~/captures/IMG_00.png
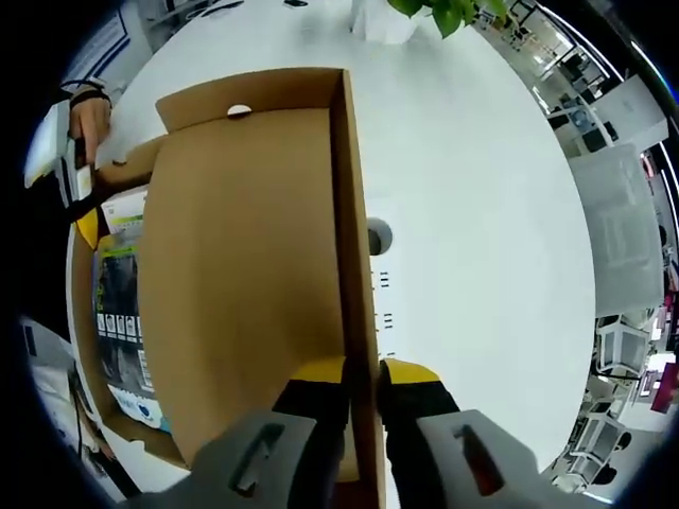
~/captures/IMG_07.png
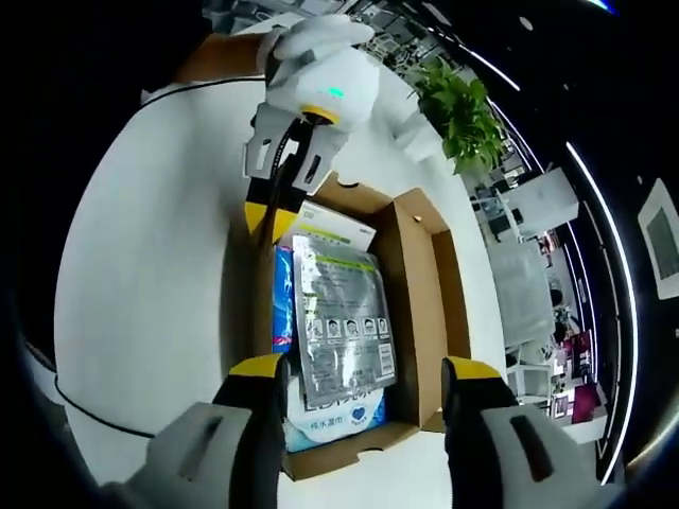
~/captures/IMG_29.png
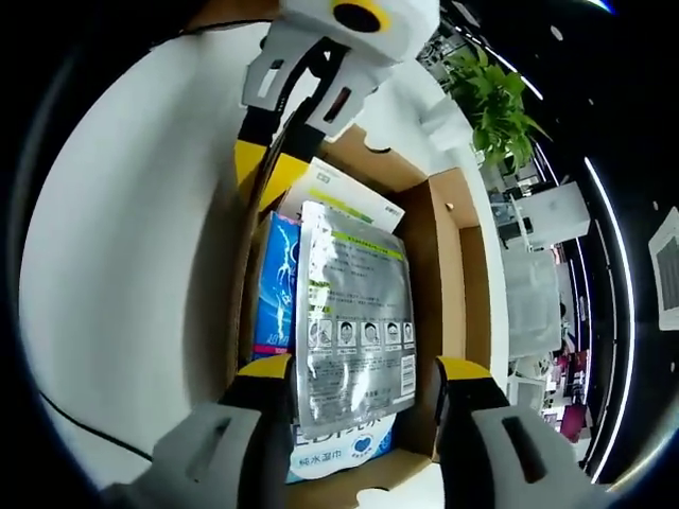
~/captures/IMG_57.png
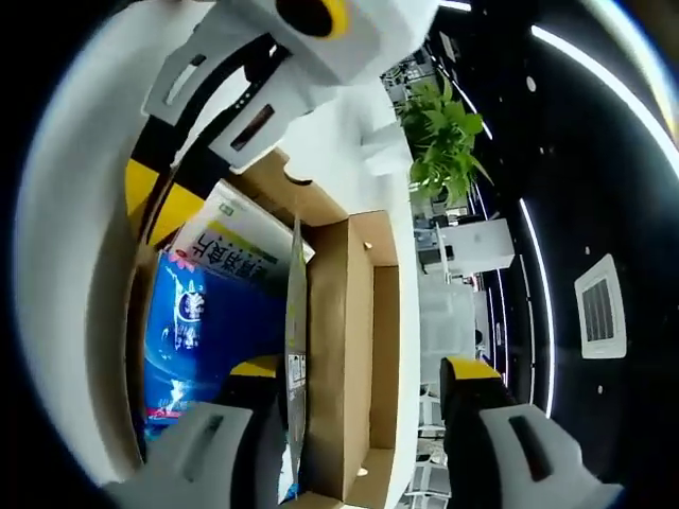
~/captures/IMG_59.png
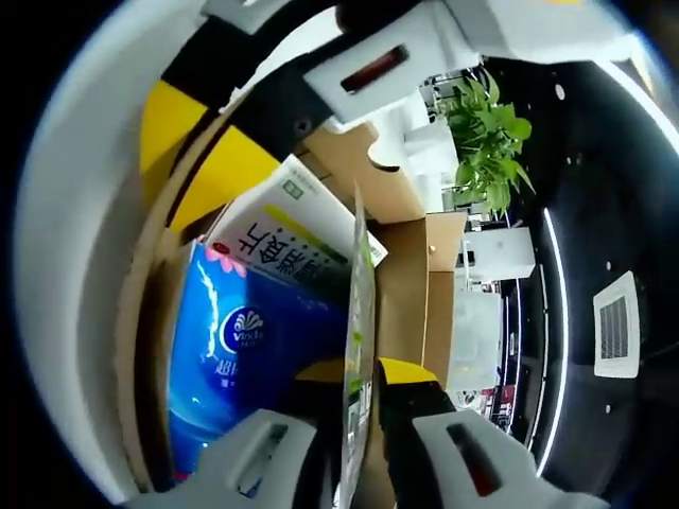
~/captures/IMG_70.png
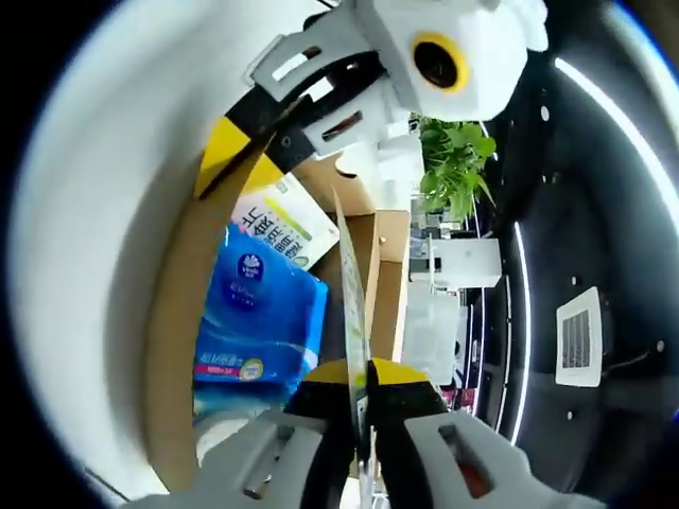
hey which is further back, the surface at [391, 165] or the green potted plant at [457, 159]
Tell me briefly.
the surface at [391, 165]
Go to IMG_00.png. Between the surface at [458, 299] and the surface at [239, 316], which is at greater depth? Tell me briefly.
Farther: the surface at [458, 299]
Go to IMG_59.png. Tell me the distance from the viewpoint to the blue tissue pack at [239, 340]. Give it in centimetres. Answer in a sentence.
I'd estimate 7.0 cm.
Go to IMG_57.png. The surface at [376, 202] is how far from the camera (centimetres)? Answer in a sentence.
It's 60.1 cm away.
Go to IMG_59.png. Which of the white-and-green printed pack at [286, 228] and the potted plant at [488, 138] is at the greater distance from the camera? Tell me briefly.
the potted plant
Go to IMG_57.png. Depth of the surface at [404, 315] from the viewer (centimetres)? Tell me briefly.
68.0 cm.
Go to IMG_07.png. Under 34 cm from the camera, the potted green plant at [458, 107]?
No
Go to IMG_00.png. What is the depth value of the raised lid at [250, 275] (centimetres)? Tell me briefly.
Somewhere near 13.1 cm.
